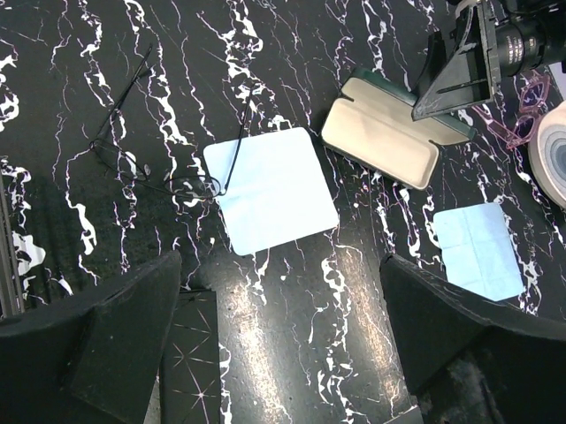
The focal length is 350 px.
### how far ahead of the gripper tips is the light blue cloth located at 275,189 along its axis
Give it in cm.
21.2 cm

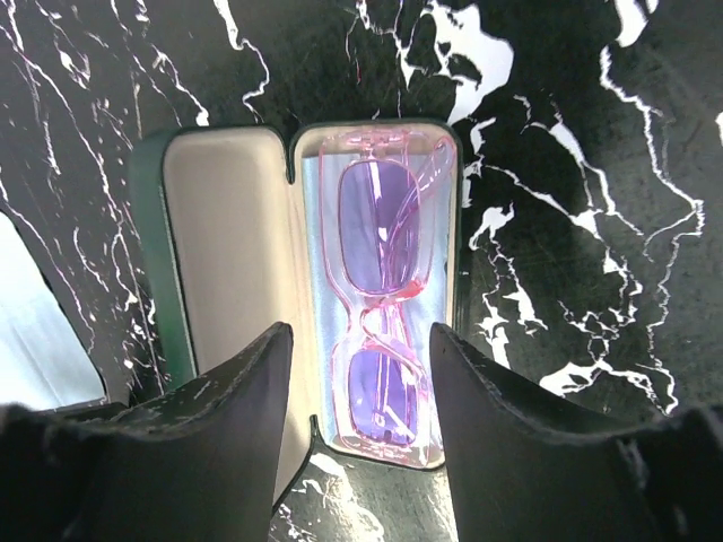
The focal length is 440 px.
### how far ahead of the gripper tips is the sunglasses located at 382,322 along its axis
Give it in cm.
3.3 cm

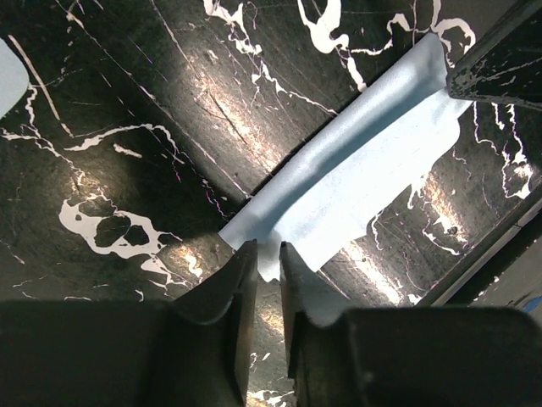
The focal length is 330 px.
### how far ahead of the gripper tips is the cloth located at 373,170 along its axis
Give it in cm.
4.3 cm

